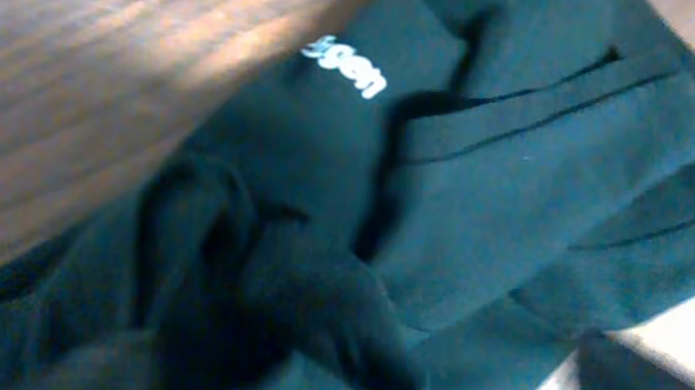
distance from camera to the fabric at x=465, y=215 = 7.1 inches
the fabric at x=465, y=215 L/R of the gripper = right
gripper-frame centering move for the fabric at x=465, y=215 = right by 1.5 inches, down by 0.9 inches
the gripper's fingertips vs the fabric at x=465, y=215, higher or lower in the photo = lower
